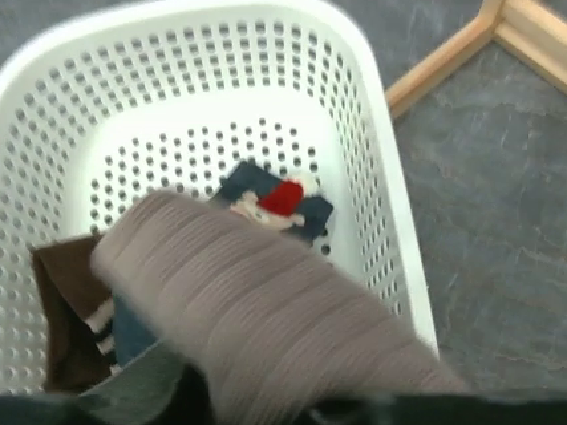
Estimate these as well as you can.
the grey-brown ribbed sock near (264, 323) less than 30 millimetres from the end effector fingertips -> No
